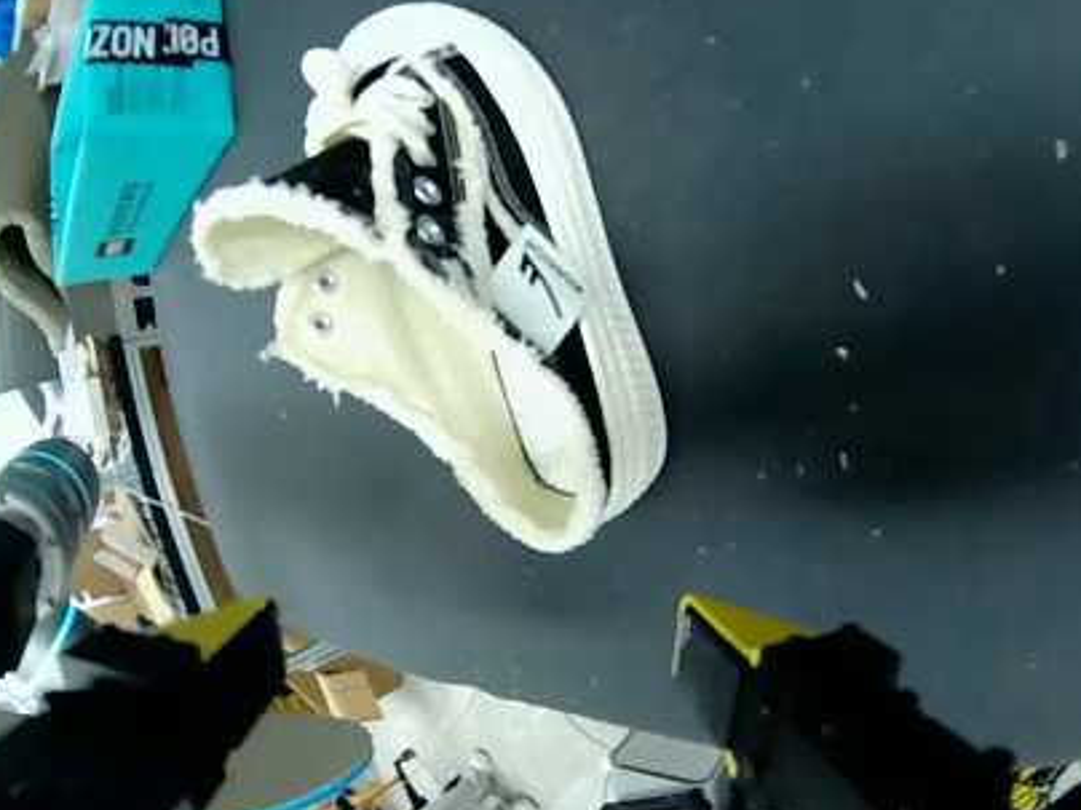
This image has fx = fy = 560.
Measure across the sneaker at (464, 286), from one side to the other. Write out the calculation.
True size ~ 13.8 cm
Edge pixels: (375, 406), (576, 138)
Size in pixels = sqrt((576 - 375)**2 + (406 - 138)**2) = 335 px
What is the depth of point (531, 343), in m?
0.185
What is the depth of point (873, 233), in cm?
14.7
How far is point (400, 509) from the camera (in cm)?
36.6
